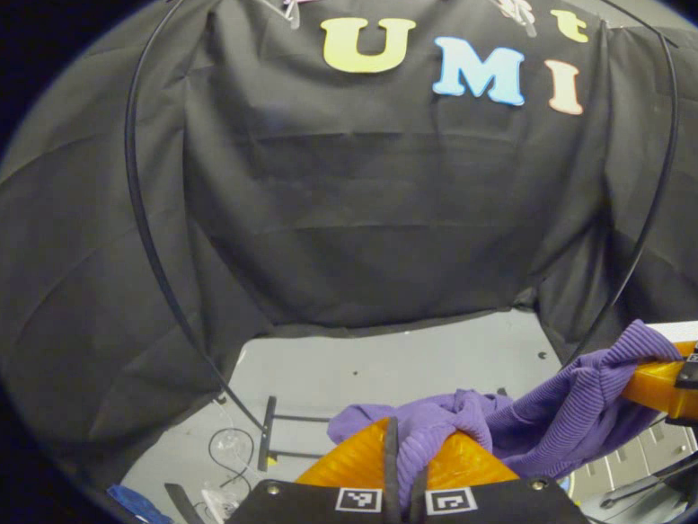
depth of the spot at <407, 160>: 32.2in
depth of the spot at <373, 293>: 41.8in
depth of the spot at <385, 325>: 48.8in
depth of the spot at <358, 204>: 35.6in
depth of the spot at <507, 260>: 38.7in
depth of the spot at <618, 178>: 27.2in
